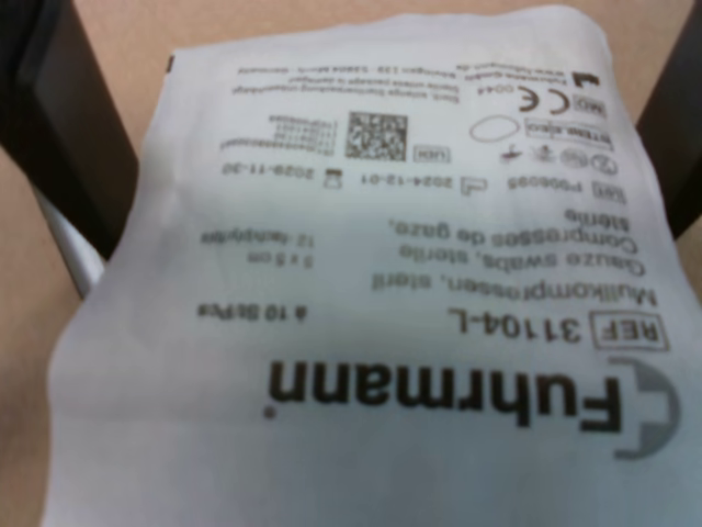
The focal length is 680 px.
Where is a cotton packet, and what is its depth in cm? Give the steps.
Location: (373, 295)
Opposite edges: (108, 266), (679, 266)
Size in pixels = 679 − 108 = 571 px
Real size ≈ 6.8 cm
Depth = focal length × real size / size in pixels = 680 × 6.8 / 571 = 8.1 cm
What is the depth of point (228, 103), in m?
0.096
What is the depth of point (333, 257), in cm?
7.8
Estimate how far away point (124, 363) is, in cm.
7.3
